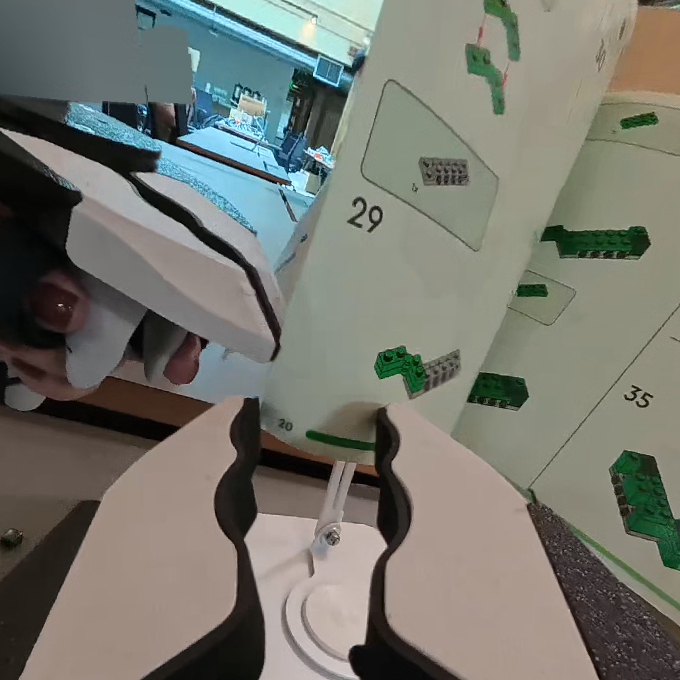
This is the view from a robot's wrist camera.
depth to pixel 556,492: 212 mm.
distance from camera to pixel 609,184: 255 mm.
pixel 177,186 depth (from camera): 188 mm.
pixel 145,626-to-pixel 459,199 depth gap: 98 mm.
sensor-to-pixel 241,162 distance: 3814 mm.
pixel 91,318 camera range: 150 mm.
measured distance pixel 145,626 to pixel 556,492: 189 mm.
